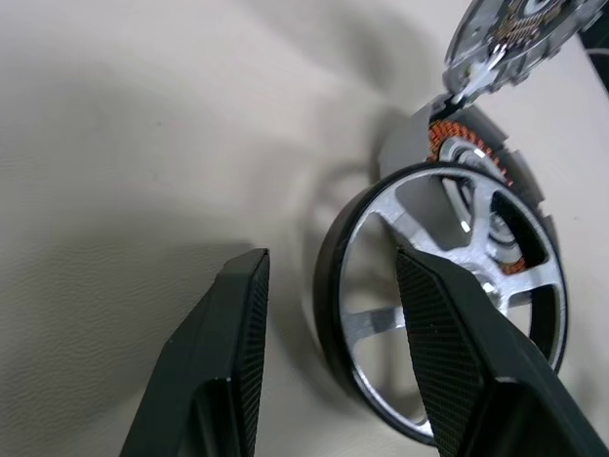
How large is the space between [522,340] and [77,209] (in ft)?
0.323

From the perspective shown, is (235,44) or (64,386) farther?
(235,44)

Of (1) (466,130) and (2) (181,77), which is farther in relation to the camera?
(1) (466,130)

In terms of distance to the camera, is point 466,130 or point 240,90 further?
point 466,130

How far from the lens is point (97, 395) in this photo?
79 mm

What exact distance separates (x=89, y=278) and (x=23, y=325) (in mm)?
15

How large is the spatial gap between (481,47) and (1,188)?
168 mm

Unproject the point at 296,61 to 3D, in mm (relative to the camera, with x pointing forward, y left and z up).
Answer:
(159, 3, 70)

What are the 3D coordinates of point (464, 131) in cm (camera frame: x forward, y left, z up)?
(17.9, -7.5, 4.6)

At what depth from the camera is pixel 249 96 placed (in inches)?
5.37

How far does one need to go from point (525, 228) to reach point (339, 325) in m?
0.073

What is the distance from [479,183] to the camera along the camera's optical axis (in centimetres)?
12.2

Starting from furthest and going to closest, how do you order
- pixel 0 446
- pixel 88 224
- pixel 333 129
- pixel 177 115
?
pixel 333 129
pixel 177 115
pixel 88 224
pixel 0 446

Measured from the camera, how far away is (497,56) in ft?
0.538

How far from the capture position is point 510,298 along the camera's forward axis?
0.132 metres

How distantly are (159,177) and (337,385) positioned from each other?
7.8cm

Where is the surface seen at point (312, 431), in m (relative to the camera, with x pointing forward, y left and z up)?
(0.101, -0.002, -0.054)

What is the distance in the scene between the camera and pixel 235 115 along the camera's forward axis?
129 mm

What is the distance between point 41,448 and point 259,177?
0.287ft

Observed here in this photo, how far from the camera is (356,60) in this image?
18.6 centimetres

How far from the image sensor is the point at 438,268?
8.4 cm

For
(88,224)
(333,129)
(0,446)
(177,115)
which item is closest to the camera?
(0,446)

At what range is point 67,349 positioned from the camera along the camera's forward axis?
0.080 m
